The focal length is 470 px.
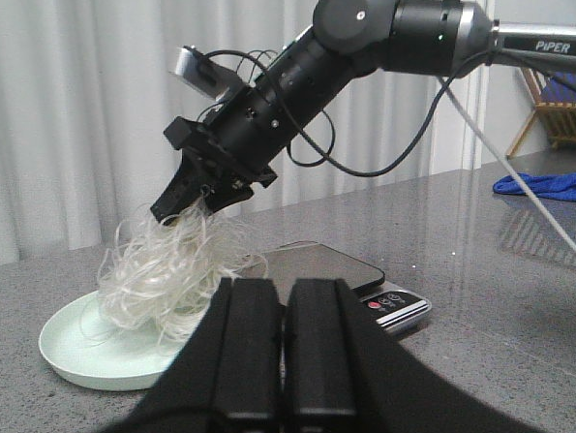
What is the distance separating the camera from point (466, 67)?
14.76 inches

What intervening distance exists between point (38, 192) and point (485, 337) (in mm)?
606

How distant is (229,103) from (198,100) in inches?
16.48

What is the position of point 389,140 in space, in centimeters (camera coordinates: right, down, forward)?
(23.1, -17.2, 107.6)

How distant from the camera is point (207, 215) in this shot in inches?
17.33

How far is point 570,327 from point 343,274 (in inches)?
8.85

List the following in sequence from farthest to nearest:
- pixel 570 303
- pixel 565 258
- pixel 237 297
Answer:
pixel 565 258 > pixel 570 303 > pixel 237 297

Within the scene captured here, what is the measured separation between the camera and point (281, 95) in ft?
1.279

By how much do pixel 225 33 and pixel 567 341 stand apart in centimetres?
63.3

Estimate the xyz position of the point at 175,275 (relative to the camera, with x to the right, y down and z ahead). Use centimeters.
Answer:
(-9.9, 5.2, 42.1)

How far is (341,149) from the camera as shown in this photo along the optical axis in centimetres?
99.4

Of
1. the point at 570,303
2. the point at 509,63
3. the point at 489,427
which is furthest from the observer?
the point at 570,303

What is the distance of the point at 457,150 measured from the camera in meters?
1.239

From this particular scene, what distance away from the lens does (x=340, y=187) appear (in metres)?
1.021

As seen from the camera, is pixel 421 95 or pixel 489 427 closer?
pixel 489 427

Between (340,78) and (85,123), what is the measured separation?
0.447 meters

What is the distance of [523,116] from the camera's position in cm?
137.7

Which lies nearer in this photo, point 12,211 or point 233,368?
point 233,368

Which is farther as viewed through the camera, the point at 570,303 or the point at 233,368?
the point at 570,303

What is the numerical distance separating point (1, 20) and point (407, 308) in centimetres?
60.6

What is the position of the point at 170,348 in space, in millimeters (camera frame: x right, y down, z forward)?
(-103, 115, 421)

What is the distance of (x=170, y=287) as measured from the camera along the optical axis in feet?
1.374

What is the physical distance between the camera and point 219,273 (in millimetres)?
456
